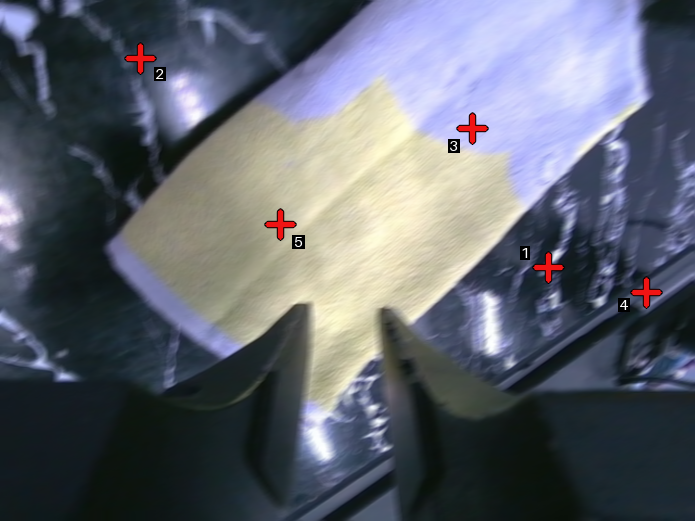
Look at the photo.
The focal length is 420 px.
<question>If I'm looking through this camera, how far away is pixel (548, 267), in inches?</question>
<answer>11.5 inches</answer>
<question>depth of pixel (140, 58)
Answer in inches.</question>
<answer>5.2 inches</answer>
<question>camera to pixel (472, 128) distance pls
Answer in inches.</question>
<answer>7.4 inches</answer>
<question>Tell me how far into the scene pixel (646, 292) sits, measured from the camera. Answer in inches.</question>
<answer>15.3 inches</answer>
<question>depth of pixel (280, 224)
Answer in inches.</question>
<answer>6.1 inches</answer>
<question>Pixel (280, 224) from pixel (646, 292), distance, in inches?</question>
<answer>15.0 inches</answer>
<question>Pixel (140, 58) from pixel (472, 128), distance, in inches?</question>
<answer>5.3 inches</answer>
